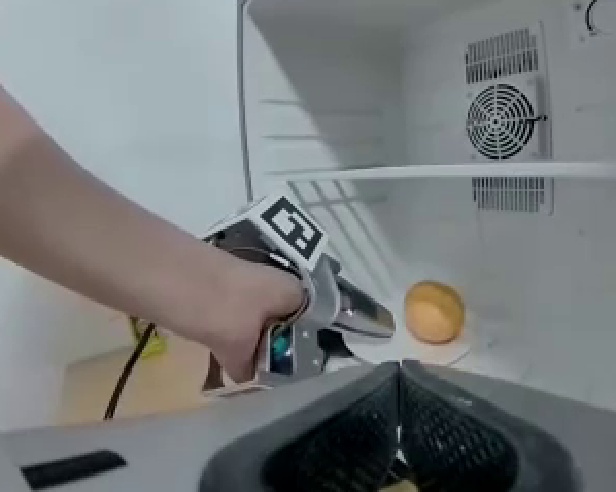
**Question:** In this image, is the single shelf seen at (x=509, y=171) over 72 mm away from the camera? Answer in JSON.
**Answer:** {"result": true}

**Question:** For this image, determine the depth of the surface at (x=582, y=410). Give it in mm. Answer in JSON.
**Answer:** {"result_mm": 60}

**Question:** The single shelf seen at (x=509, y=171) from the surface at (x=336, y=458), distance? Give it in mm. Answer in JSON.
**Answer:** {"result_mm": 135}

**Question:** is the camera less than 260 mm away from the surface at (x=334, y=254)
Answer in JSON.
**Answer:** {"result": false}

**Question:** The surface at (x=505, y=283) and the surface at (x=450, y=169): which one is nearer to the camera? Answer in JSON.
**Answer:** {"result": "surface at (x=450, y=169)"}

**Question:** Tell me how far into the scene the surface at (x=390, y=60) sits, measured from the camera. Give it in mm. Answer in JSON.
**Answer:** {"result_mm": 362}

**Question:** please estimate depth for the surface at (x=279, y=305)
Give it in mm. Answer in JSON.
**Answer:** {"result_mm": 232}

